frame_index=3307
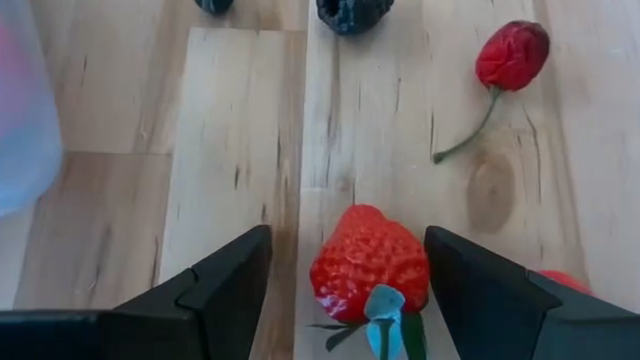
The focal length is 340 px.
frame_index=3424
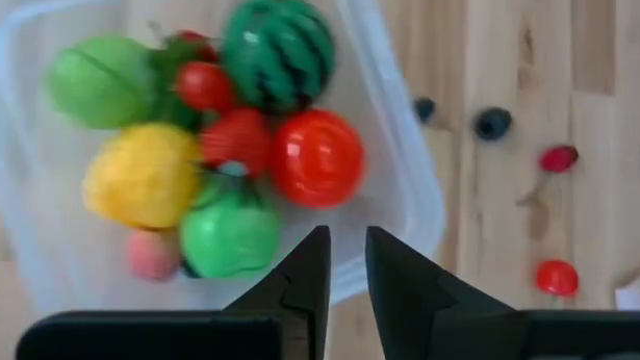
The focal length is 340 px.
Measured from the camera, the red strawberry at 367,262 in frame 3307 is 0.088 m away.
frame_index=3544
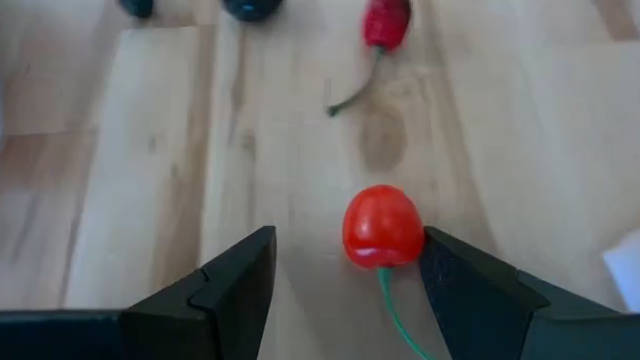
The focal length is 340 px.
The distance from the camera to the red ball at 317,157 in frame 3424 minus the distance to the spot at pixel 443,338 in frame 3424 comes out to 0.116 m.
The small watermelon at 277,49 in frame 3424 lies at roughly 0.155 m from the camera.
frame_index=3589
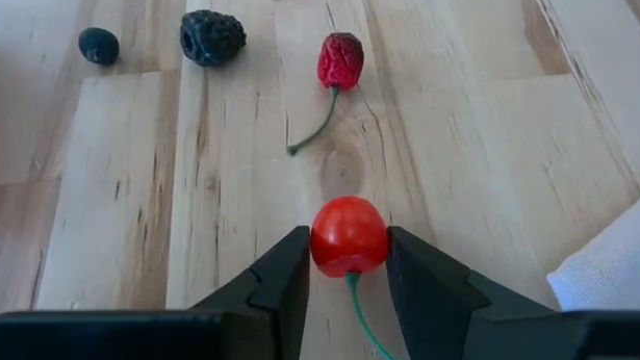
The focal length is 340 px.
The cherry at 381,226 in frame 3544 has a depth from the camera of 0.096 m.
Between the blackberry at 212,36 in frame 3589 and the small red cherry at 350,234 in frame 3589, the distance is 0.101 m.
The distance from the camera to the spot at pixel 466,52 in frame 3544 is 0.138 m.
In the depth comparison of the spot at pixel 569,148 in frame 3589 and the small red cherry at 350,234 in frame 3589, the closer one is the small red cherry at 350,234 in frame 3589.
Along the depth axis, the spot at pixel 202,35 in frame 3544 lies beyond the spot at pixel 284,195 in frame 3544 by 0.027 m.
